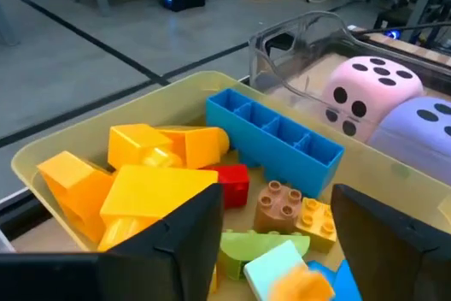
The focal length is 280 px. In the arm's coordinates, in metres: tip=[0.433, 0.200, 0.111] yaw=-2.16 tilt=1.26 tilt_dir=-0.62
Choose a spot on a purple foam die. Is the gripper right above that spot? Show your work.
Purple foam die: at (443, 136)
Spot straight below the gripper: (262, 284)
Error right in the picture ≈ 0.134 m
Error up in the picture ≈ 0.095 m
Picture right, in the arm's axes = (cos(yaw), sin(yaw)) = (cos(-2.16), sin(-2.16)) = (-0.556, -0.831)
Picture up, in the arm's axes = (-sin(yaw), cos(yaw)) = (0.831, -0.556)
Move = error right × picture right + error up × picture up = 0.134 × (-0.556, -0.831) + 0.095 × (0.831, -0.556) = (0.004, -0.164) m
Goal = tip + move = (0.433, 0.200) + (0.004, -0.164) = (0.437, 0.036) m
Distance to move = √(0.004² + (-0.164)²) = 0.164 m
Lined up (within 0.02 m)? 0.164 ≥ 0.02, so no
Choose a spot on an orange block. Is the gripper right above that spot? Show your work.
Orange block: at (302, 283)
Spot straight below the gripper: (262, 284)
Error right in the picture ≈ 0.022 m
Error up in the picture ≈ 0.001 m
Picture right, in the arm's axes = (cos(yaw), sin(yaw)) = (cos(-2.16), sin(-2.16)) = (-0.556, -0.831)
Picture up, in the arm's axes = (-sin(yaw), cos(yaw)) = (0.831, -0.556)
Move = error right × picture right + error up × picture up = 0.022 × (-0.556, -0.831) + 0.001 × (0.831, -0.556) = (-0.011, -0.019) m
Goal = tip + move = (0.433, 0.200) + (-0.011, -0.019) = (0.422, 0.181) m
Distance to move = √((-0.011)² + (-0.019)²) = 0.022 m
Lined up (within 0.02 m)? 0.022 ≥ 0.02, so no
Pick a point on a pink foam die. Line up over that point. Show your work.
Pink foam die: at (375, 90)
Spot straight below the gripper: (262, 284)
Error right in the picture ≈ 0.102 m
Error up in the picture ≈ 0.161 m
Picture right, in the arm's axes = (cos(yaw), sin(yaw)) = (cos(-2.16), sin(-2.16)) = (-0.556, -0.831)
Picture up, in the arm's axes = (-sin(yaw), cos(yaw)) = (0.831, -0.556)
Move = error right × picture right + error up × picture up = 0.102 × (-0.556, -0.831) + 0.161 × (0.831, -0.556) = (0.077, -0.174) m
Goal = tip + move = (0.433, 0.200) + (0.077, -0.174) = (0.510, 0.026) m
Distance to move = √(0.077² + (-0.174)²) = 0.190 m
Lined up before moving (within 0.02 m)? 0.190 ≥ 0.02, so no
